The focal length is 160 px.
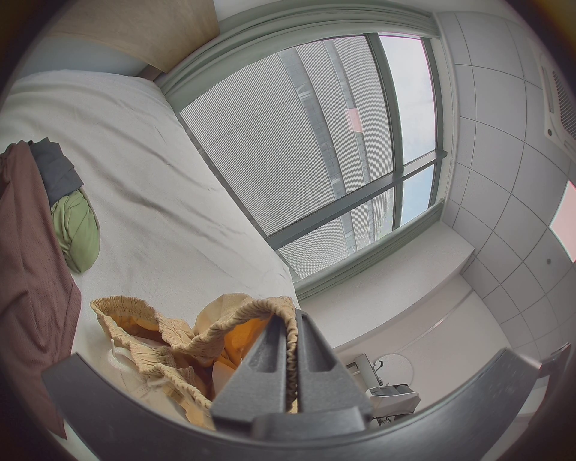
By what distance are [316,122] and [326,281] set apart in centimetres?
179.9

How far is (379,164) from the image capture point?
4.706ft

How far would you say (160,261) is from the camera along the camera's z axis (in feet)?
1.02

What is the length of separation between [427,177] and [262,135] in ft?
7.42

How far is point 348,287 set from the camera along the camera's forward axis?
2048mm

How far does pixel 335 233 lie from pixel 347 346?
5.761 feet

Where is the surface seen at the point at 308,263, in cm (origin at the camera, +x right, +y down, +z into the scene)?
(25.4, 39.5, 185.9)

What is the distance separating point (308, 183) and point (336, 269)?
113.3 centimetres

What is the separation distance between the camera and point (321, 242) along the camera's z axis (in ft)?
5.61

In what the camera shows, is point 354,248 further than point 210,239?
Yes

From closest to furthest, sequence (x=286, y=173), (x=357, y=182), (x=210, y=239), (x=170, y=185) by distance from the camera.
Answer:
(x=170, y=185) → (x=210, y=239) → (x=286, y=173) → (x=357, y=182)

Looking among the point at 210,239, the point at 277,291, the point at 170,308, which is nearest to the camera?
the point at 170,308

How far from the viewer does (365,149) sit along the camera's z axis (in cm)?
129.2

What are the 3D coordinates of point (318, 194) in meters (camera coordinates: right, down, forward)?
(0.297, -0.350, 1.464)

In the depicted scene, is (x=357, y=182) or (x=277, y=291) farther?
(x=357, y=182)

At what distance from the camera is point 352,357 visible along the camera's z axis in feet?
5.96

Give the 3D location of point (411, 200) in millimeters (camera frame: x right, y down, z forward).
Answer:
(1753, -427, 1819)

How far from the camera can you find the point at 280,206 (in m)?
1.42

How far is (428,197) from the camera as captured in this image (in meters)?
1.91

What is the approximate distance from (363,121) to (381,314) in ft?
7.07

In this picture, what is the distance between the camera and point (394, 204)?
1739 millimetres

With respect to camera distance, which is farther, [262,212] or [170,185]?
[262,212]

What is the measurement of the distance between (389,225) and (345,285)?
1.04 meters
